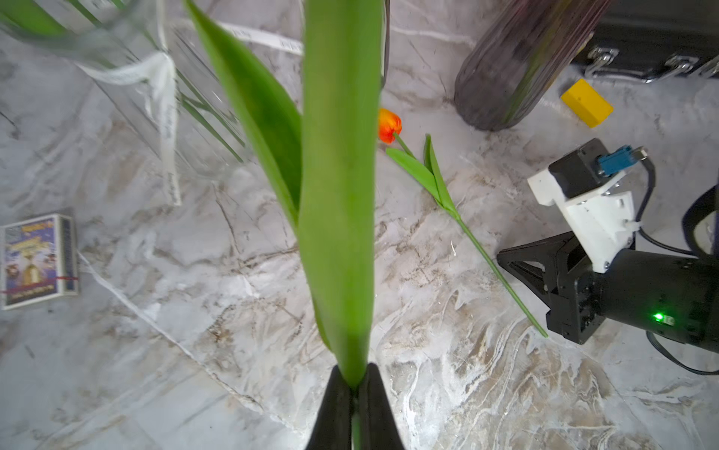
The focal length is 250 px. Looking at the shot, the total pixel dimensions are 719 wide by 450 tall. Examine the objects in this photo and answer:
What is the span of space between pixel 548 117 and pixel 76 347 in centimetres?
63.0

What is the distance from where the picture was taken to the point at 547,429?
279mm

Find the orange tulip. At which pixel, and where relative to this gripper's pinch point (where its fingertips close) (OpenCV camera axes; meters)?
[389,125], offset (0.043, -0.177, 0.218)

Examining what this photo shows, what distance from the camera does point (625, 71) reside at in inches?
13.45

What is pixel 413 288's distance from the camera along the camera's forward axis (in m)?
0.298

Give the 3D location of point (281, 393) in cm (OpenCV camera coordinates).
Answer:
(-8.0, 16.1, 27.3)

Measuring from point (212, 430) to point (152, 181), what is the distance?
0.273 metres

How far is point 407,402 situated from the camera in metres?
0.277

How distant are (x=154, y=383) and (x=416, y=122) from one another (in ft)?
1.375

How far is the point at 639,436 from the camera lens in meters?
0.283

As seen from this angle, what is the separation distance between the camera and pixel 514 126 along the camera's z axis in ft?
1.126

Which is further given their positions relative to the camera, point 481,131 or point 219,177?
point 481,131

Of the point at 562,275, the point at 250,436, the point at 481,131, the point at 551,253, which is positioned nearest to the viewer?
the point at 562,275

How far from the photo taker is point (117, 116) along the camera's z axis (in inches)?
12.50

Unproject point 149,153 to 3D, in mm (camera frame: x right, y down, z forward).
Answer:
(-253, -93, 311)

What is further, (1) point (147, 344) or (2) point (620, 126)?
(2) point (620, 126)

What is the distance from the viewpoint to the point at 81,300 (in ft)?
0.914

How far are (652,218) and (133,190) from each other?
658 millimetres
